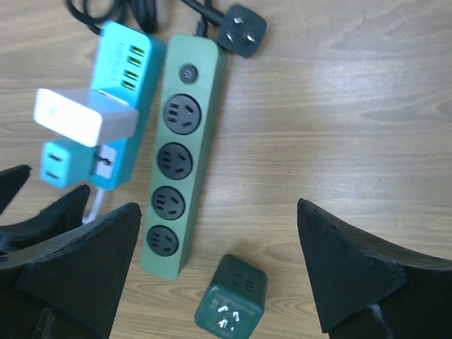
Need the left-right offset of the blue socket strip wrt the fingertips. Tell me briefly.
9.0 centimeters left, roughly.
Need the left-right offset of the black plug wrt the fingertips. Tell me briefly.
1.9 centimeters right, roughly.
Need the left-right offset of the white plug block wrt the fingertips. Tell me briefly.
10.1 centimeters left, roughly.
